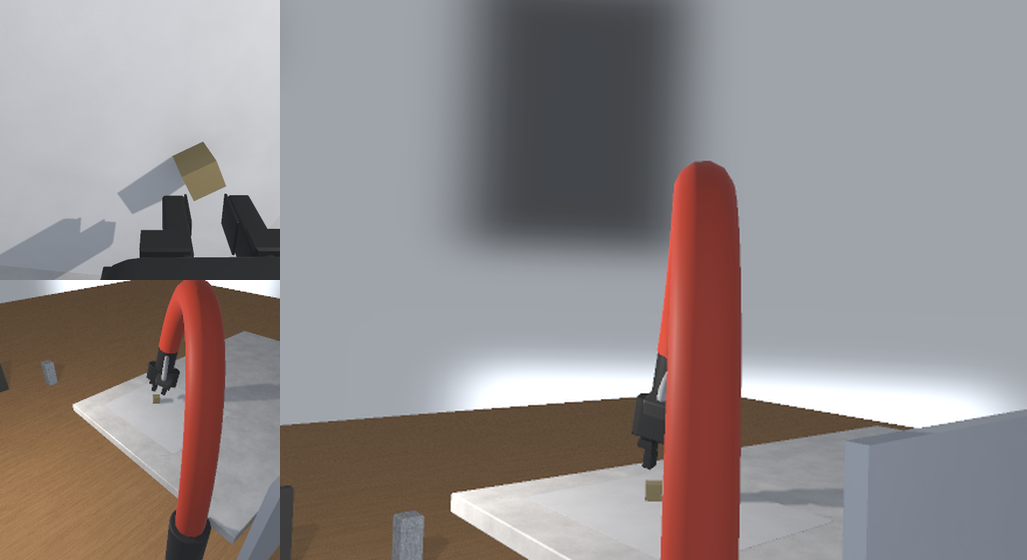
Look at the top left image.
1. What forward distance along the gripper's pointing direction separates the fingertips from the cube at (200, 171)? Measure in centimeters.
1.6 cm
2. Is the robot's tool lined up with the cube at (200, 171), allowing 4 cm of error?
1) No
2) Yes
2) Yes
